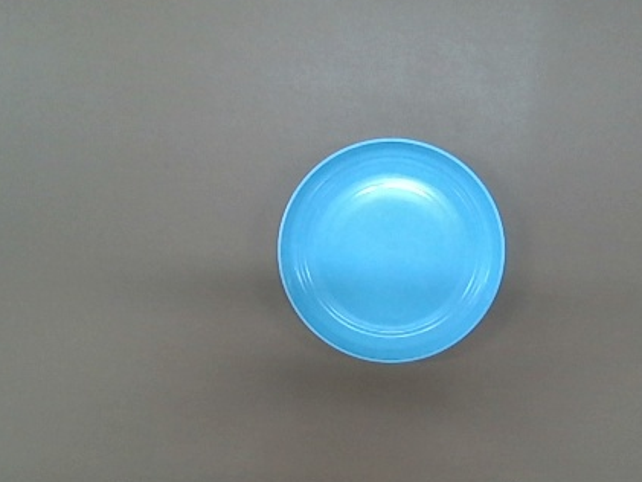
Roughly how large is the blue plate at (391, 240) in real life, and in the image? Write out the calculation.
True span ≈ 19.7 cm
Edge pixels: (278, 250), (503, 250)
Span in the image = 503 − 278 = 225 px
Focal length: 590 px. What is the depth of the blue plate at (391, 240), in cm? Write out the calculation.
Distance = focal length × true span / span in the image = 590 × 19.7 / 225 = 51.7 cm
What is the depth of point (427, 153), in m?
0.505
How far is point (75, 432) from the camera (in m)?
0.585
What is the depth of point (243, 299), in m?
0.552
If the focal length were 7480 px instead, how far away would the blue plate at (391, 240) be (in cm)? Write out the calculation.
Distance = focal length × true span / span in the image = 7480 × 19.7 / 225 = 654.9 cm
